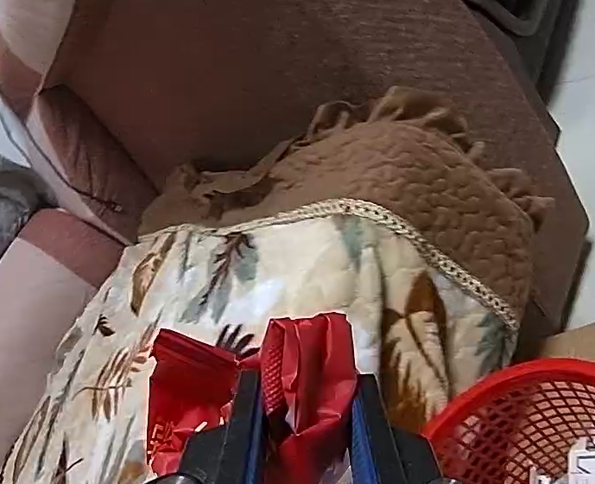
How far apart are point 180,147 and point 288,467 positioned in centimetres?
78.7

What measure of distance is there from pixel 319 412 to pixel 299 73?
1.513ft

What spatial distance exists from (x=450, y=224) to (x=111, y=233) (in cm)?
77.0

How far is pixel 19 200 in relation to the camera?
1.038m

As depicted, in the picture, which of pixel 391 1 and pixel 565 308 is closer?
pixel 391 1

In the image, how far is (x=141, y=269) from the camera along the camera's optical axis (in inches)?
31.01

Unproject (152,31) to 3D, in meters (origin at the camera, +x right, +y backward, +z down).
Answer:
(-0.181, -0.610, -0.263)

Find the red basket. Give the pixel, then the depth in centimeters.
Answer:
(535,414), 35.2 centimeters

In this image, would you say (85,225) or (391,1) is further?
(85,225)

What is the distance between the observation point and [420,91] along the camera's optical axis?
0.452 metres

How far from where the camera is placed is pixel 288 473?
0.345 ft

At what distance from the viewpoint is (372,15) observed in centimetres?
46.0

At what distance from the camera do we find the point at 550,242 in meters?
0.611

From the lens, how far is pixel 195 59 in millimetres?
610

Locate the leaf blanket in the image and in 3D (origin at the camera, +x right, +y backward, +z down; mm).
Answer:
(328, 276), at (24, -403, 26)

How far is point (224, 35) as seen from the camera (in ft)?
1.768

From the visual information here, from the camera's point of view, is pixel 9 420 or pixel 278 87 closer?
pixel 278 87

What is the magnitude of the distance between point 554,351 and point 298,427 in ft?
1.640

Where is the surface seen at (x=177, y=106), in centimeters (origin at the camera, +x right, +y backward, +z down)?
(-17.3, -73.5, -19.5)
